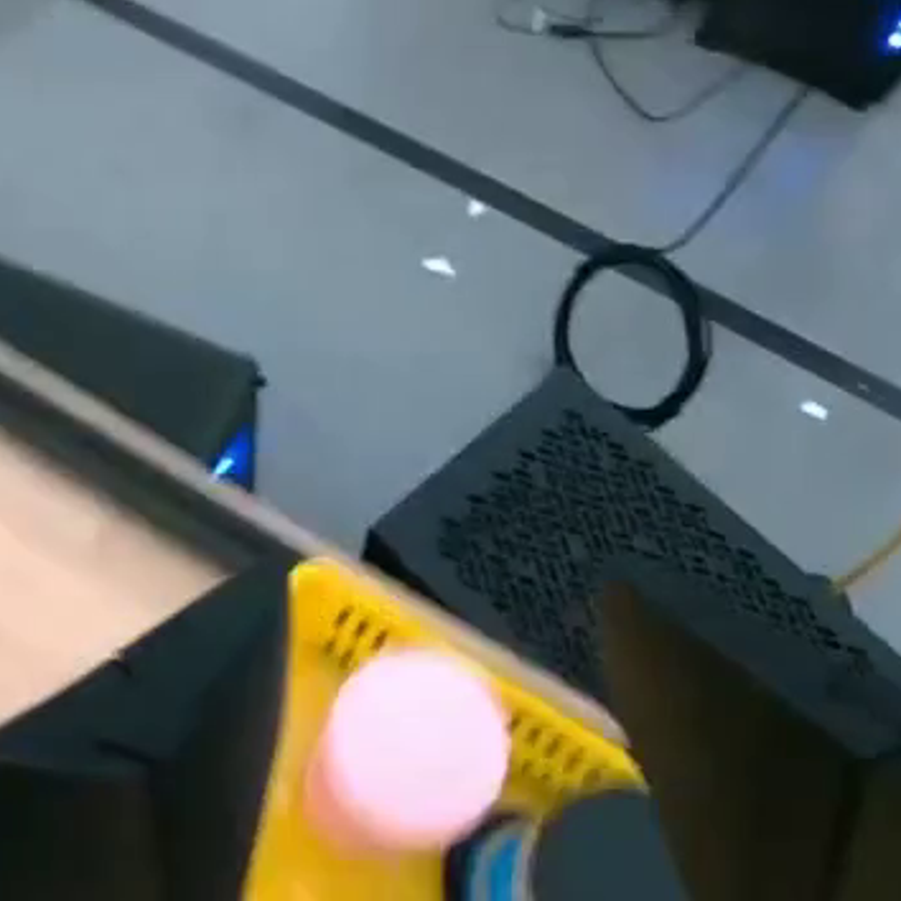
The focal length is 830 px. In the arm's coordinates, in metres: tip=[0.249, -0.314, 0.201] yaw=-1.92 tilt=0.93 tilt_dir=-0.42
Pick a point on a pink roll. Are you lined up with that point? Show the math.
Pink roll: pixel (416, 741)
Spot straight below the gripper: (368, 754)
Gap right in the picture ≈ 0.011 m
Gap up in the picture ≈ 0.003 m
Picture right, in the arm's axes = (cos(yaw), sin(yaw)) = (cos(-1.92), sin(-1.92)) = (-0.342, -0.940)
Picture up, in the arm's axes = (-sin(yaw), cos(yaw)) = (0.940, -0.342)
Move = gap right × picture right + gap up × picture up = 0.011 × (-0.342, -0.940) + 0.003 × (0.940, -0.342) = (-0.001, -0.011) m
Goal = tip + move = (0.249, -0.314) + (-0.001, -0.011) = (0.248, -0.325) m
Length of the move = √((-0.001)² + (-0.011)²) = 0.011 m
Lined up (within 0.02 m)? 0.011 < 0.02, so yes
